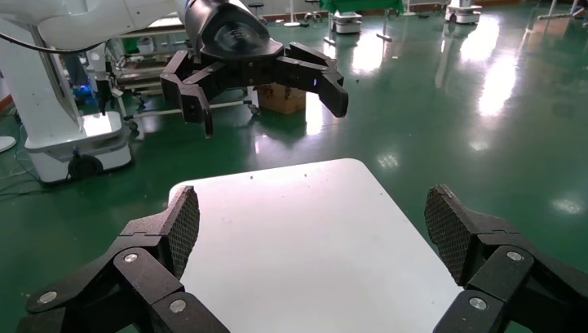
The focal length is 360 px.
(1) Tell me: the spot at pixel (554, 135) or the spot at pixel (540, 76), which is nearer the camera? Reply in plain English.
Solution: Looks like the spot at pixel (554, 135).
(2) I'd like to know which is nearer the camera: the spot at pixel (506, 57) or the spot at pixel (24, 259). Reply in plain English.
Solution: The spot at pixel (24, 259) is closer.
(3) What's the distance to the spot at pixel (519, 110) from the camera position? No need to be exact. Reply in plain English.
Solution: 3.1 m, roughly.
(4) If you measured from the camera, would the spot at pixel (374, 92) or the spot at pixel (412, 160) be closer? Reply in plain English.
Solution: That's the spot at pixel (412, 160).
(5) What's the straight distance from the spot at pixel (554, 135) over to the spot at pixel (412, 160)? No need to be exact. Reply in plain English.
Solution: It's about 1.2 m.
